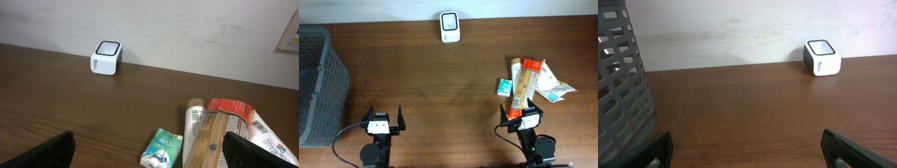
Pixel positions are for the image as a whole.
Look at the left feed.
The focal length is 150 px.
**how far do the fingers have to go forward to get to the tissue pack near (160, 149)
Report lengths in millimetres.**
111 mm

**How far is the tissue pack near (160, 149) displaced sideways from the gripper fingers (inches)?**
right 0.8 in

